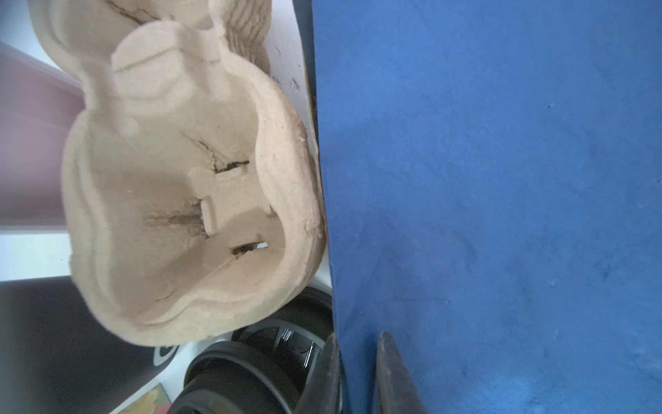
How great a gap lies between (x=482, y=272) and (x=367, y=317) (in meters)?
0.06

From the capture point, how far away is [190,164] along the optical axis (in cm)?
12.5

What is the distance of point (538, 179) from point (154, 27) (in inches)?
6.88

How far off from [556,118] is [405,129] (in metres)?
0.07

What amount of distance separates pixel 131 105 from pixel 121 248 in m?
0.06

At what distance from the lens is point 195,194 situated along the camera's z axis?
134mm

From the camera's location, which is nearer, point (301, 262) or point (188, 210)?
point (301, 262)

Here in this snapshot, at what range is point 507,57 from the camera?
0.10m

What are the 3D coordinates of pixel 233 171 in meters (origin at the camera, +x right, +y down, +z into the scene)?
(-0.066, -0.024, 0.131)

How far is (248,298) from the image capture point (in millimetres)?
88

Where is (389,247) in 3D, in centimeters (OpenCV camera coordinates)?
(1.7, 1.3, 10.0)

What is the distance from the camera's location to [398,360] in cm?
7.2

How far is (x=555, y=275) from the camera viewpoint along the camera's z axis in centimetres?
10.2

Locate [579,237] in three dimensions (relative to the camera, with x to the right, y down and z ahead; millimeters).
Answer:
(100, 8, 102)

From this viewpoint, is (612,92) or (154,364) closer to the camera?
(612,92)

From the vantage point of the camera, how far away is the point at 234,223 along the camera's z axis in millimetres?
134

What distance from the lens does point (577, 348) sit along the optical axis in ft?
0.33

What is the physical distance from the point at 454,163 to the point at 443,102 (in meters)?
0.03

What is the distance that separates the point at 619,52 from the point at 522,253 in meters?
0.09

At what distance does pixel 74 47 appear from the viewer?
0.11 m

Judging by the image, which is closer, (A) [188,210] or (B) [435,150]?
(B) [435,150]
